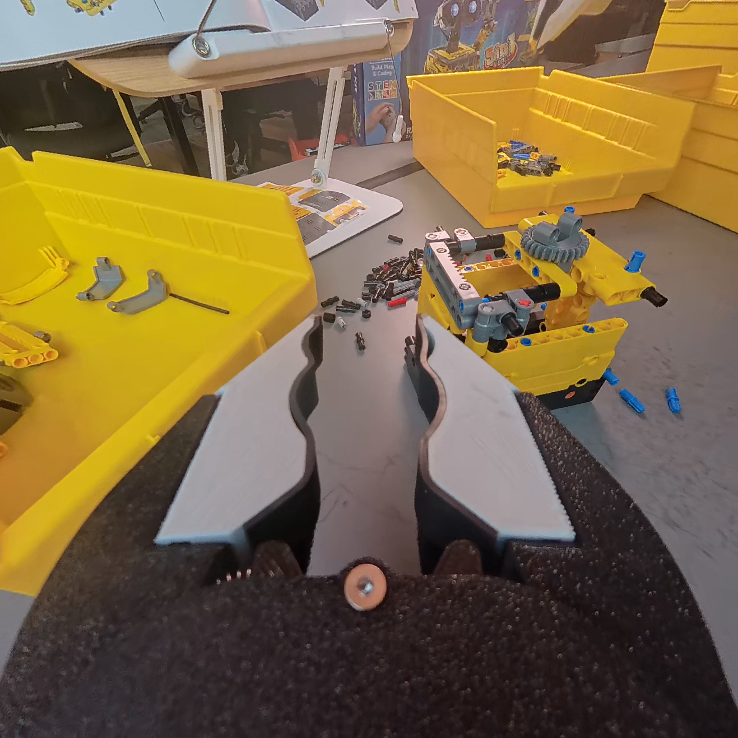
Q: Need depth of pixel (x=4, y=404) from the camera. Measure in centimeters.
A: 22.6cm
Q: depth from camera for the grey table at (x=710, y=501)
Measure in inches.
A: 7.2in
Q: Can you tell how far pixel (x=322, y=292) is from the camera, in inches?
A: 12.7in
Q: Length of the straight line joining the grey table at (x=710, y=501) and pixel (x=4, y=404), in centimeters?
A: 39.9cm
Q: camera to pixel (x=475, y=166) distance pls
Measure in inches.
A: 14.6in
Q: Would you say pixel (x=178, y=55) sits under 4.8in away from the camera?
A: no
